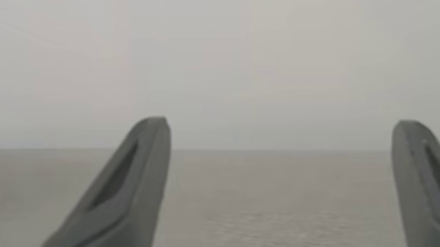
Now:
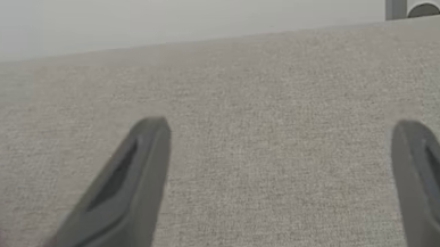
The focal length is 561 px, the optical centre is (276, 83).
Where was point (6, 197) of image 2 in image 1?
out of view
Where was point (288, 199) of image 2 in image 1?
out of view
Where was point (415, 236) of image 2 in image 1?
on the gripper
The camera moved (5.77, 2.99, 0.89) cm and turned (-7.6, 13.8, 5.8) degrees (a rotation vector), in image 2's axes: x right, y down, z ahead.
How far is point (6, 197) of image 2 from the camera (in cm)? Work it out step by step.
Match in image 1: out of view, so can't triangulate
Depth ≈ 28.0 cm
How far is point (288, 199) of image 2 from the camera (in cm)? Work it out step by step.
Match in image 1: out of view, so can't triangulate
Depth ≈ 25.9 cm
